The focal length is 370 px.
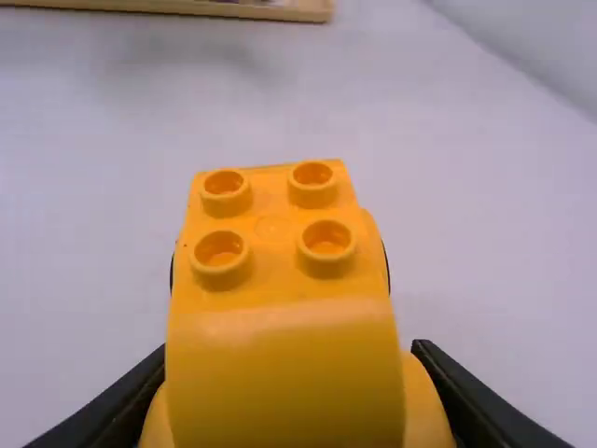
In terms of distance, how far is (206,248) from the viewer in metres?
0.063

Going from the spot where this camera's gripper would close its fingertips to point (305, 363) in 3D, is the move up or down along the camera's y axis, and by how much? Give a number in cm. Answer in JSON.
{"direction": "up", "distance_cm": 1.6}

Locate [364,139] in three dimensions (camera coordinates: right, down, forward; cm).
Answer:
(4.5, -6.2, 25.5)

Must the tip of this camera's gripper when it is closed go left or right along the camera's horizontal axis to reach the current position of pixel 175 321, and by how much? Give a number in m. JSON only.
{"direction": "left", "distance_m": 0.019}

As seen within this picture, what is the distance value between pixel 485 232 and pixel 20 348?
21.8 centimetres

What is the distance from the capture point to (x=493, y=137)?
0.280 m

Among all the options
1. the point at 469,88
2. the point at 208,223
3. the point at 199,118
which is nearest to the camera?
the point at 208,223

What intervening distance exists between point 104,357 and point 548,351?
0.582 feet

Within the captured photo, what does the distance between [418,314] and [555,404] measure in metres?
0.058

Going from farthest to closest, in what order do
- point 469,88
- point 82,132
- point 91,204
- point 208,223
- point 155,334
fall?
point 469,88 > point 82,132 > point 91,204 > point 155,334 > point 208,223

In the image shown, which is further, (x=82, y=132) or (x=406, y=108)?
(x=406, y=108)

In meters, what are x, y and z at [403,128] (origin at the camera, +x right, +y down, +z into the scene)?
(0.077, -0.075, 0.273)

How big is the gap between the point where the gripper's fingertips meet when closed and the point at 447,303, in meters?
0.096

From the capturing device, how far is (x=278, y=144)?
239 millimetres

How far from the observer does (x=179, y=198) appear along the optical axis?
0.633ft

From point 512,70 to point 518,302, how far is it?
32.9 cm

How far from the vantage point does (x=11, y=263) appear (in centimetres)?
15.4

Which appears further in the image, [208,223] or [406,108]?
[406,108]

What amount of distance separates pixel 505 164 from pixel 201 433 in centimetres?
26.8

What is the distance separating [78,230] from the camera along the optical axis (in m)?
0.170

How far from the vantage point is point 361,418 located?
0.052m

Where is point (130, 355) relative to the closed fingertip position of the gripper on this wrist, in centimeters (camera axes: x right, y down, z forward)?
(-6.2, 1.1, 3.8)

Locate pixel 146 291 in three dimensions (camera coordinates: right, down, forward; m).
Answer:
(-0.064, 0.026, 0.152)

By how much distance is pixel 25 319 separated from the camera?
13.7cm

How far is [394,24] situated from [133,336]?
18.54 inches

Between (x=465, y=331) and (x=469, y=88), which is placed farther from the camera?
(x=469, y=88)

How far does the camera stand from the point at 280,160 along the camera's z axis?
227mm
